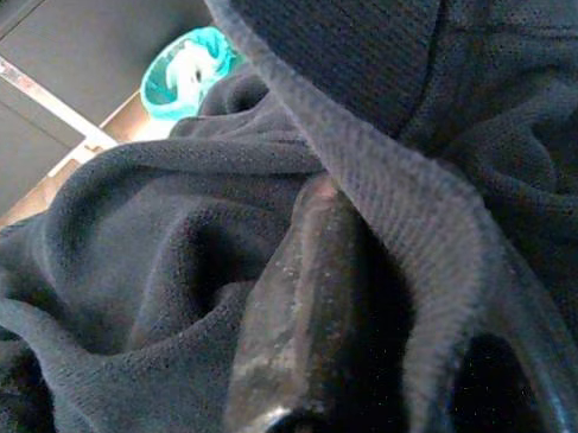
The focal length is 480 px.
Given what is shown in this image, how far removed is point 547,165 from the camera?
3.30 inches

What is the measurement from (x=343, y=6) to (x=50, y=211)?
8.3 cm

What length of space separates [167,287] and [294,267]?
34mm

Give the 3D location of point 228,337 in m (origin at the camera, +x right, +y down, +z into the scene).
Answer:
(-0.010, 0.020, 0.081)

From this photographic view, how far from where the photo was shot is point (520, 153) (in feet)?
0.274

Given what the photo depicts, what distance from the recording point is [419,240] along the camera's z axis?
2.36 inches

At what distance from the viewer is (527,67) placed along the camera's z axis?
8.4 cm

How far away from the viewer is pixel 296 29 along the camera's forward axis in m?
0.070

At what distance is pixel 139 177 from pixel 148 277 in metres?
0.028

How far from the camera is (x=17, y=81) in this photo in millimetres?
679

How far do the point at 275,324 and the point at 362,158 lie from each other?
2.3 centimetres

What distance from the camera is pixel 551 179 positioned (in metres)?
0.084

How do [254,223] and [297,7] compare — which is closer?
[297,7]

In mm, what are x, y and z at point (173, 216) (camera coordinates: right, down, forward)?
(-23, 0, 101)

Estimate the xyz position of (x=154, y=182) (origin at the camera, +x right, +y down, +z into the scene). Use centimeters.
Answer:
(-3.0, -0.8, 11.0)

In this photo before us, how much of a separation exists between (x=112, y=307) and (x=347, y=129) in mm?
68

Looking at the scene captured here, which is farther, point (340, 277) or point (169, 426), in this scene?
point (169, 426)

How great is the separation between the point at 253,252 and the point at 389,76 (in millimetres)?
41

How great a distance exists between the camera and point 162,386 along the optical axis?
82 millimetres

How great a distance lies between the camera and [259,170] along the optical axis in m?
0.099

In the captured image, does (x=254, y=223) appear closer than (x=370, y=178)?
No
